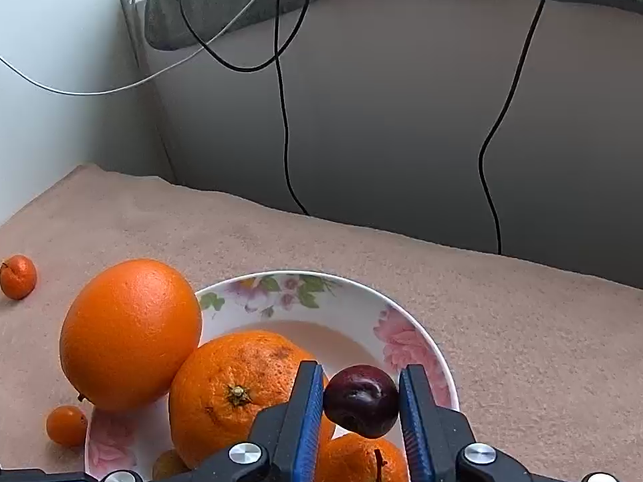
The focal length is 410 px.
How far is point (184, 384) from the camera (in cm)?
15.0
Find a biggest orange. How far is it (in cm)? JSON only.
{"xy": [129, 333], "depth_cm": 15.0}
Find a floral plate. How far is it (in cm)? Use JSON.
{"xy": [420, 343], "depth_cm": 19.1}
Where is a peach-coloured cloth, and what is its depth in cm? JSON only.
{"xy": [587, 384], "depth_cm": 19.4}
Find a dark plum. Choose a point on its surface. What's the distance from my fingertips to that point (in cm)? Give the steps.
Where the fingertips would meet: pixel (359, 384), depth ≈ 12.9 cm
Dark plum: pixel (360, 400), depth ≈ 11.6 cm
Forward = object depth - fingertip depth = 11.6 - 12.9 = -1.3 cm
Right of the fingertips ≈ 0.0 cm
Down from the fingertips ≈ 0.1 cm
Distance = √(forward² + right² + down²) = √((-1.3)² + 0.0² + 0.1²) = 1.3 cm
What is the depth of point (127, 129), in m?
0.52
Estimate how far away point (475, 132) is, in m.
0.35
